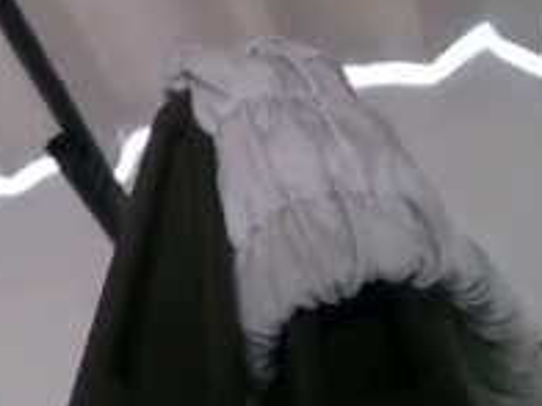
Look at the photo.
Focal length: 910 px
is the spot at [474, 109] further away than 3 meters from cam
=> no
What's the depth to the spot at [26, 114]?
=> roughly 1.52 meters
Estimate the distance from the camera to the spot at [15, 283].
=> roughly 1.60 meters
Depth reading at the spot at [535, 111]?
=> roughly 1.56 meters
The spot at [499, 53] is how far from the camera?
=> roughly 1.62 meters
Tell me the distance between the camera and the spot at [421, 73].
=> roughly 1.63 meters
